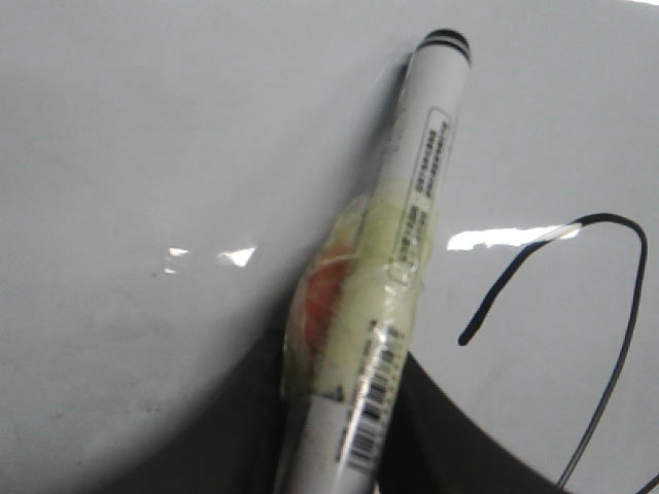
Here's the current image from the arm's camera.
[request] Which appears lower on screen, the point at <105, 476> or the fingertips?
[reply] the point at <105, 476>
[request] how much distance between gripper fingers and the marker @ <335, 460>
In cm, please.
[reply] 3.3
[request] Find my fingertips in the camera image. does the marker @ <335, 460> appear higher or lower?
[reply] lower
